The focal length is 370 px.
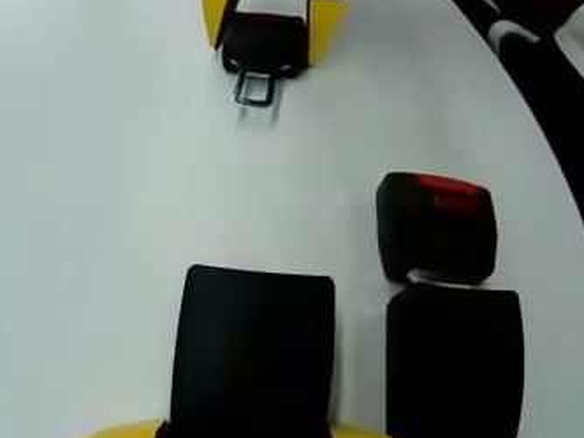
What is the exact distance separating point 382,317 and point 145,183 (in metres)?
0.124

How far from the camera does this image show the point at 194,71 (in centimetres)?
21.8

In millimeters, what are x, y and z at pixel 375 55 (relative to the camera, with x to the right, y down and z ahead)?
(64, -119, 250)

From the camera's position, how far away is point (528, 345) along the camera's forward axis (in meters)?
0.147

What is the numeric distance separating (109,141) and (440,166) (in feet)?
0.595

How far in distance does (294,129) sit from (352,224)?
0.063m

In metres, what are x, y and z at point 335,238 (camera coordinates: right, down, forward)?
(0.019, 0.008, 0.164)

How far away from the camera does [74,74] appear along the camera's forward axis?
21.2 centimetres

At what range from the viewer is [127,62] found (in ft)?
0.723

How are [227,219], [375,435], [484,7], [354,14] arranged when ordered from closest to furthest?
[375,435]
[227,219]
[354,14]
[484,7]

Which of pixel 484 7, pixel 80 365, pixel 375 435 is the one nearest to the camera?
pixel 375 435

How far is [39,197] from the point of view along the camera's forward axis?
0.517 feet

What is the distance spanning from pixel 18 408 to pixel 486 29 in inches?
36.26

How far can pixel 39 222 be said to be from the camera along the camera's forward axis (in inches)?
5.93

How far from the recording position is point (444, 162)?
19.9 centimetres

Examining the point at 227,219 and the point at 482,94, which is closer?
the point at 227,219

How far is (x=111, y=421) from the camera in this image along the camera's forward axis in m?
0.112

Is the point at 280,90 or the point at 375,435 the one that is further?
the point at 280,90

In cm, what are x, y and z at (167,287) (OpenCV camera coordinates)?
(-5.0, 2.8, 14.3)

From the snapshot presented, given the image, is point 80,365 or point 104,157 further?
point 104,157

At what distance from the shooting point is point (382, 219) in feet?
0.494

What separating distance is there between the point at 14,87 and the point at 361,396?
29.1 centimetres

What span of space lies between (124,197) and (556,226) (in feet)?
0.804
